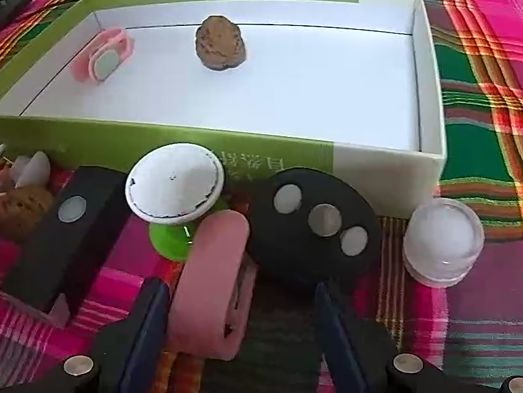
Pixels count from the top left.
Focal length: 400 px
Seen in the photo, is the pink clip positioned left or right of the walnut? left
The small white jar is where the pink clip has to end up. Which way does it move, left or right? right
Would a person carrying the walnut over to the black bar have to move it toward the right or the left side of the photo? left
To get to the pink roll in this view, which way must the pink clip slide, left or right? right
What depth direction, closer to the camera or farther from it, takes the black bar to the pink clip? farther
